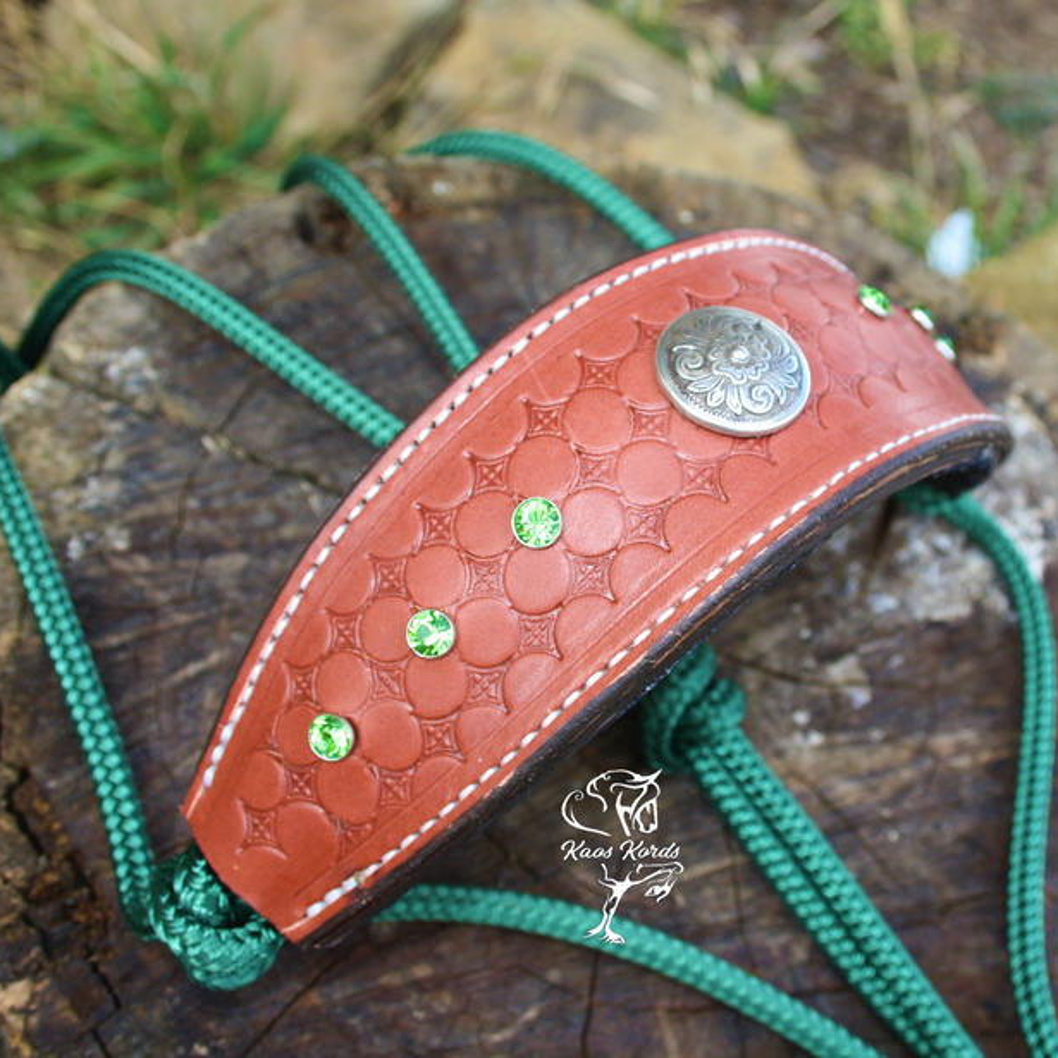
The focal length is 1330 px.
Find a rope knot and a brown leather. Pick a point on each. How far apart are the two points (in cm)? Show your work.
Rope knot: pixel (209, 924), depth ≈ 25.4 cm
Brown leather: pixel (563, 596), depth ≈ 25.2 cm
Difference across the image ≈ 9.3 cm
Depth difference = 25.4 - 25.2 = 0.2 cm
Straight-line distance = √(difference across the image² + depth difference²) = √(9.3² + 0.2²) = 9.3 cm
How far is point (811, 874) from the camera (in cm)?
28.5
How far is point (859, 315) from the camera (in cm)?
28.4
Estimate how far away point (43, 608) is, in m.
0.276
